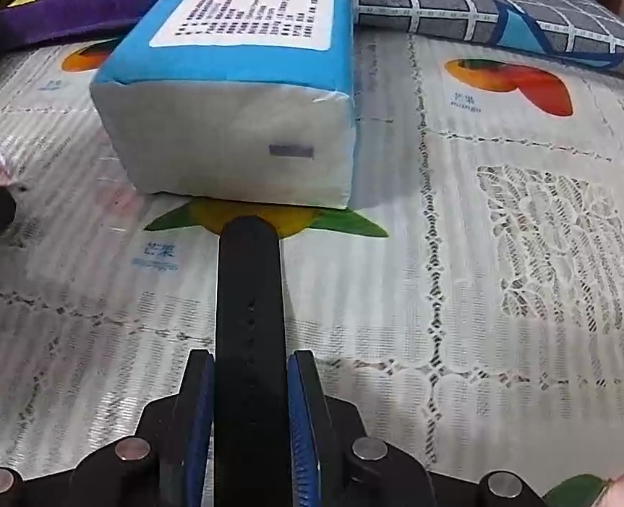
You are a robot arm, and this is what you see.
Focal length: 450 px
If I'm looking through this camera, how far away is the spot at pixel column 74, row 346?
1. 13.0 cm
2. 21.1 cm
1
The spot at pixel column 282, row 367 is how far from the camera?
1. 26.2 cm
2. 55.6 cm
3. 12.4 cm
3
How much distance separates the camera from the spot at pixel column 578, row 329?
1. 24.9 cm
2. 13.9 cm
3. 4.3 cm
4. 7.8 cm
2
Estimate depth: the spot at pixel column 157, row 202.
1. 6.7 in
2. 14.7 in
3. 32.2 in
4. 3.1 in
1
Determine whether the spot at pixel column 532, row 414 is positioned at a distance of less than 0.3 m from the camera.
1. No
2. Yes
2
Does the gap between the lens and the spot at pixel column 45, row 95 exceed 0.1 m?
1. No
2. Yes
2
